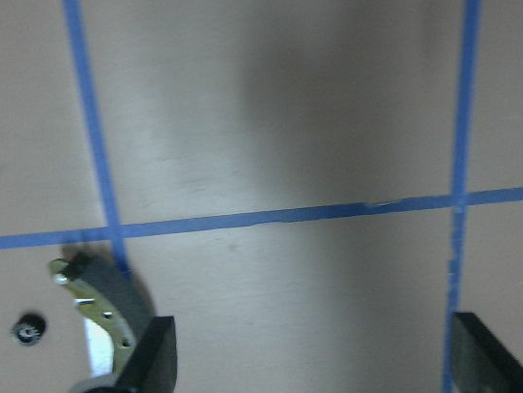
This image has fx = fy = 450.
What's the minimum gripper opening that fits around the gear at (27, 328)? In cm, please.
approximately 2.0 centimetres

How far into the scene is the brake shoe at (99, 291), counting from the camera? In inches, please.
approximately 11.5 inches

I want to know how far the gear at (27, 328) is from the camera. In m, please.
approximately 0.322 metres

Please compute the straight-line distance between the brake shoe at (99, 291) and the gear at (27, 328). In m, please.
approximately 0.079 metres

